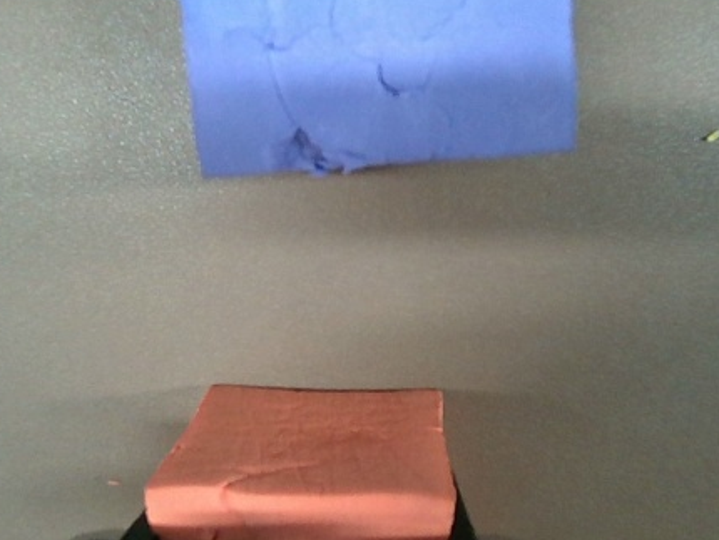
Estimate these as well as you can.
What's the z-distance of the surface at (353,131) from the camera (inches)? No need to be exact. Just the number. 4
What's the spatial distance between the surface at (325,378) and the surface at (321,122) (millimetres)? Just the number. 88
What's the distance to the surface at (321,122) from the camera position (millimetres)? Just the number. 105
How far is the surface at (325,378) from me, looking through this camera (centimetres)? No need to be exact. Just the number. 17
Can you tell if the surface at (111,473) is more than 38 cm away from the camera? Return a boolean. False
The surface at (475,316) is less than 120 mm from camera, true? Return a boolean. False
